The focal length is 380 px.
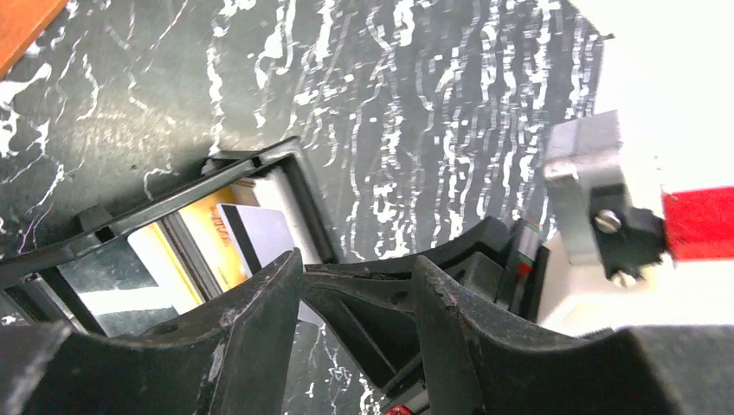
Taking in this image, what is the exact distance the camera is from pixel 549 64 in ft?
1.97

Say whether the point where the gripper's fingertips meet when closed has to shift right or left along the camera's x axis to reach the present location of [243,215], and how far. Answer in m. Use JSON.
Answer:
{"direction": "left", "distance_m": 0.064}

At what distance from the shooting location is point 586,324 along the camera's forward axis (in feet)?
0.39

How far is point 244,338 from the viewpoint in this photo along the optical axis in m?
0.08

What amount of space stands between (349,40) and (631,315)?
324 millimetres

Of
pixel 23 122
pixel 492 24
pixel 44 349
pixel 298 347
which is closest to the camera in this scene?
pixel 44 349

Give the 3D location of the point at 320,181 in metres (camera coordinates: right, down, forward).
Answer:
(-0.037, -0.027, 0.354)

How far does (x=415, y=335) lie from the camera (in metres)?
0.18

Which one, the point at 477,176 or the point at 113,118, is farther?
the point at 477,176

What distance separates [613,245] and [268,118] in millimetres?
270

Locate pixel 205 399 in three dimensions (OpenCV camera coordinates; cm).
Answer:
(-2.5, 3.1, 6.1)

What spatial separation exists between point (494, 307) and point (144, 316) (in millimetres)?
245

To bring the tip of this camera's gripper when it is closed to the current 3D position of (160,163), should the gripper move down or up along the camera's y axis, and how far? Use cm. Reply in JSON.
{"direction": "up", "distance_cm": 5.2}

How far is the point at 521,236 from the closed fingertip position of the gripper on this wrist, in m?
0.07

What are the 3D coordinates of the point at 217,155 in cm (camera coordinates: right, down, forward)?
(-10.9, -4.3, 28.5)

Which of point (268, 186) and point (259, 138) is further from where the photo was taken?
point (259, 138)

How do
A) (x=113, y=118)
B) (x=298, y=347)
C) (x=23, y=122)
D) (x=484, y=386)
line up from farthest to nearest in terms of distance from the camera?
(x=298, y=347), (x=113, y=118), (x=23, y=122), (x=484, y=386)

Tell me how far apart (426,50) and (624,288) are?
37.3 centimetres

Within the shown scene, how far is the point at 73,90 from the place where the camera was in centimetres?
23.0

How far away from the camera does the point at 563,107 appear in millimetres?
653

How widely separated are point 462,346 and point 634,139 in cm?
8.2

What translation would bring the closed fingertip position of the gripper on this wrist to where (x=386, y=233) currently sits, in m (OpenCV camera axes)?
(0.031, 0.008, 0.268)

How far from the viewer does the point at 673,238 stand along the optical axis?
0.321 feet

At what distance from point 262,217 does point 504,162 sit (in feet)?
1.44

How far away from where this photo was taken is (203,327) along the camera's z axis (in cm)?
7.1

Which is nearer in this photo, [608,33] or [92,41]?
[92,41]

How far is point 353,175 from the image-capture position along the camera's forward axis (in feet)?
1.24
